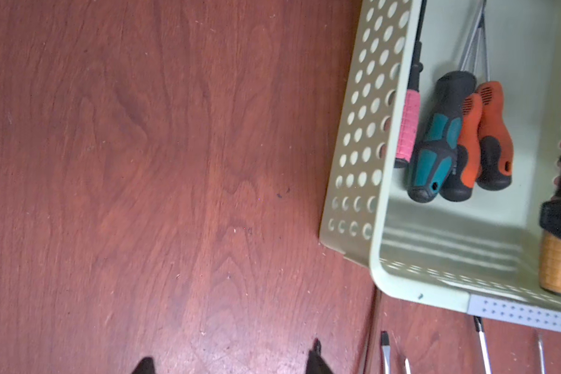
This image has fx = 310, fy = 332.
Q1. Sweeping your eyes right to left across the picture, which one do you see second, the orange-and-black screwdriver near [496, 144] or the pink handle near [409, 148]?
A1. The pink handle.

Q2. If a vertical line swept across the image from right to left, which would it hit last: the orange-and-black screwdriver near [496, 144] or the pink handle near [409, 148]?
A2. The pink handle.

